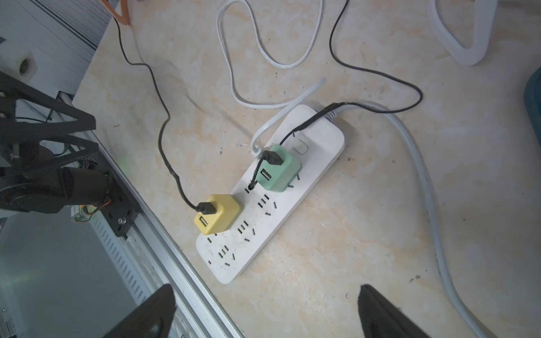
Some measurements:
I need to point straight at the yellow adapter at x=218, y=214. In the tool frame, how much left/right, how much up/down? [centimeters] left 5.2cm; down 3.3cm
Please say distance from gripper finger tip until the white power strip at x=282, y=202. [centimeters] 12.6cm
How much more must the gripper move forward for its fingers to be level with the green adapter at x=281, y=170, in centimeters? 10.0cm
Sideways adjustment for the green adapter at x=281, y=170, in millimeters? right 11mm
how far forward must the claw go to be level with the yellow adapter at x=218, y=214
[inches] 3.8in
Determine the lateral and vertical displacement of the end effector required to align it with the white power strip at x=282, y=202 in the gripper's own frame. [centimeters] right 1.5cm; down 3.5cm
